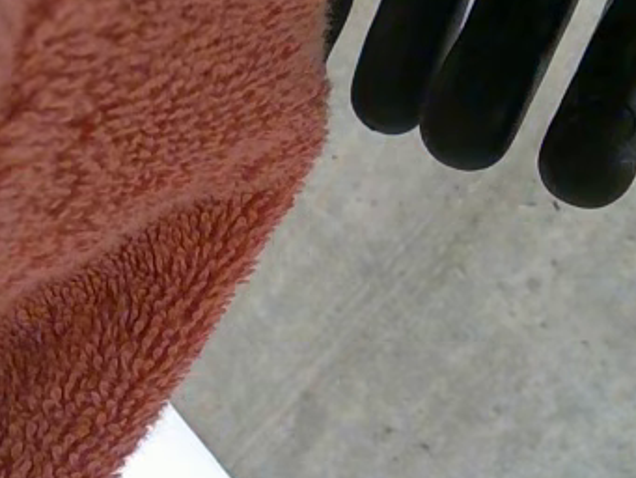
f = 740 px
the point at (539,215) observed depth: 70.4 cm
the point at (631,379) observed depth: 65.3 cm
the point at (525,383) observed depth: 68.8 cm
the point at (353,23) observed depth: 81.1 cm
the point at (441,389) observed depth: 71.7 cm
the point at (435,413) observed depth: 71.6 cm
